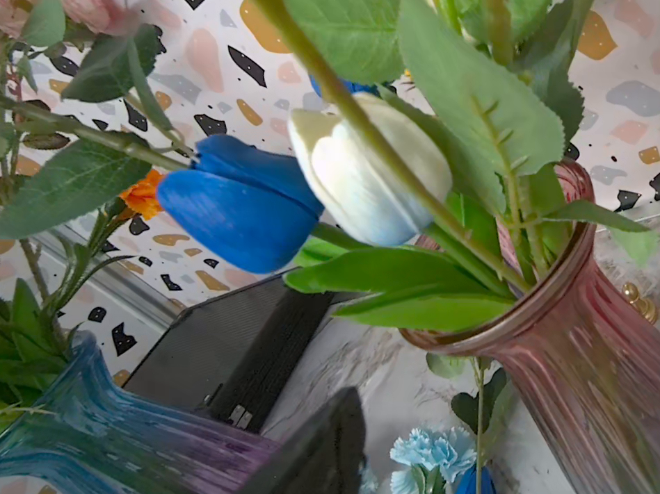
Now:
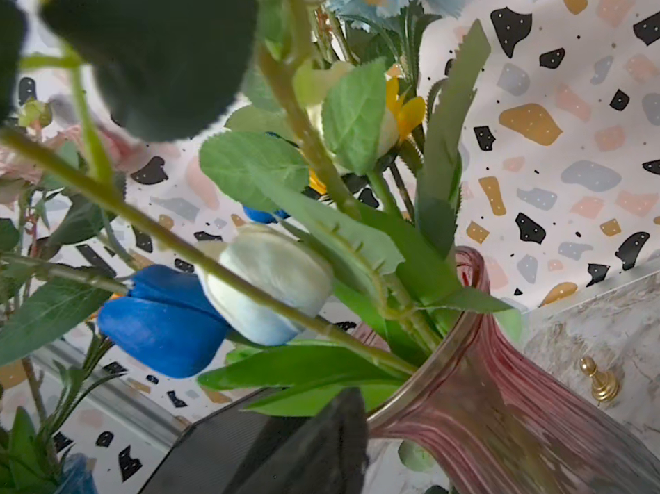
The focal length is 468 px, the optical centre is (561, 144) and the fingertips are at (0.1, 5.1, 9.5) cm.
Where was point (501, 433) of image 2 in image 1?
[590, 360]
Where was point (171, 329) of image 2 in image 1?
[253, 215]
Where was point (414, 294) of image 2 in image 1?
[534, 203]
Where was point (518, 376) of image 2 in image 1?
[608, 305]
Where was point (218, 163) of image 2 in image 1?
[306, 14]
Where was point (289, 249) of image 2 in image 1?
[412, 131]
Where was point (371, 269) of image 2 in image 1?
[509, 167]
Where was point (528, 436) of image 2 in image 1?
[613, 364]
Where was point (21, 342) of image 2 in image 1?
[43, 212]
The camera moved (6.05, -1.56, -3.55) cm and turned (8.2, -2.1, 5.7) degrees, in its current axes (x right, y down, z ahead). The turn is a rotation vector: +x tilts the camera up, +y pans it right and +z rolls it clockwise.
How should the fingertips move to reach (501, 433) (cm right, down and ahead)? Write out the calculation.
In image 1: (590, 360)
Lens distortion: small
Without the rotation = (590, 360) rotated by (-8.2, 2.1, -5.7) degrees = (637, 443)
Disparity in x = 637 - 501 = 136 px
Pixels from centre = 637 - 561 = 76 px
Depth = (focal length * move right - pixels from centre * move ahead) / disparity = (468 * 6.05 - 76 * (-3.55)) / 136 = (2831.4 - (-269.8)) / 136 = 3101.2 / 136 = 22.8 cm
Right of the camera ~ -2.9 cm
Down from the camera ~ 13.2 cm
Offset = (right, down, depth) - fingertips = (-2.9, 13.2, 22.8) - (0.1, 5.1, 9.5) = (-3.0, 8.1, 13.3) cm
If I closed now, would that point be between the fingertips? no
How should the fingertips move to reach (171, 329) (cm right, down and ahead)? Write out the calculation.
In image 1: (253, 215)
Lens distortion: small
Without the rotation = (253, 215) rotated by (-8.2, 2.1, -5.7) degrees = (278, 313)
Disparity in x = 278 - 171 = 107 px
Pixels from centre = 278 - 561 = -283 px
Depth = (focal length * move right - pixels from centre * move ahead) / disparity = (468 * 6.05 - (-283) * (-3.55)) / 107 = (2831.4 - 1004.65) / 107 = 1826.75 / 107 = 17.1 cm
Right of the camera ~ -14.3 cm
Down from the camera ~ 6.4 cm
Offset = (right, down, depth) - fingertips = (-14.3, 6.4, 17.1) - (0.1, 5.1, 9.5) = (-14.4, 1.3, 7.6) cm
If I closed now, would that point be between the fingertips? no
